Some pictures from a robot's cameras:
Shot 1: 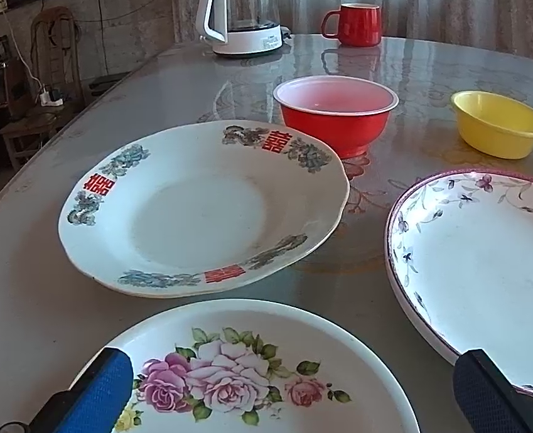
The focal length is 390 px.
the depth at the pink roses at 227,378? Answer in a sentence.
The pink roses at 227,378 is at a depth of 6.7 inches.
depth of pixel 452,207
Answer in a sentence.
From the viewpoint of this photo, pixel 452,207 is 10.3 inches away.
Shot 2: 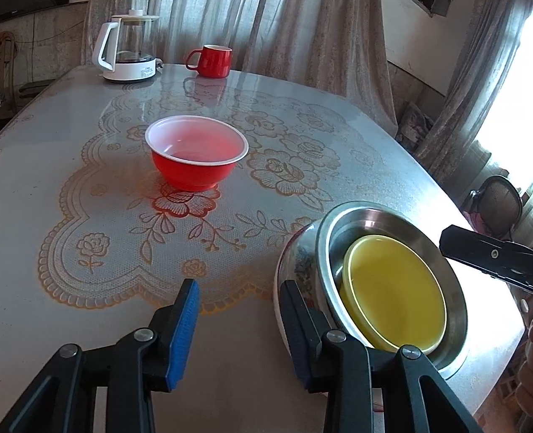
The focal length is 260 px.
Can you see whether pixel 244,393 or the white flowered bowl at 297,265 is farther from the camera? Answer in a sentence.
Between the white flowered bowl at 297,265 and pixel 244,393, the one that lies farther from the camera is the white flowered bowl at 297,265.
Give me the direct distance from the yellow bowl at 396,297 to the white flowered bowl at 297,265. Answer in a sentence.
Measured in 3D, the distance from the yellow bowl at 396,297 to the white flowered bowl at 297,265 is 4.3 inches.
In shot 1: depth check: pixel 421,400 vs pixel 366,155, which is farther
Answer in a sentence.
Checking pixel 421,400 against pixel 366,155, the farther from the camera turns out to be pixel 366,155.
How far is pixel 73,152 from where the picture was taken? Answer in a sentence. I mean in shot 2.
Looking through the camera, pixel 73,152 is about 10.3 inches away.
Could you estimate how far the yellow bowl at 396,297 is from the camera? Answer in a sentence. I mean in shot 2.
From where the picture was taken, the yellow bowl at 396,297 is about 8.5 inches away.
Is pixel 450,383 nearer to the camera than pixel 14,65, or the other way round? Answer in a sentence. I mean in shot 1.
Of pixel 14,65 and pixel 450,383, the camera is closer to pixel 450,383.
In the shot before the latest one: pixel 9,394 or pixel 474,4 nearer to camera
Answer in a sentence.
In the comparison between pixel 9,394 and pixel 474,4, the closer to the camera is pixel 9,394.
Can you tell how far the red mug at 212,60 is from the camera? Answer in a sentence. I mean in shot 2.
The distance from the camera to the red mug at 212,60 is 22.5 inches.
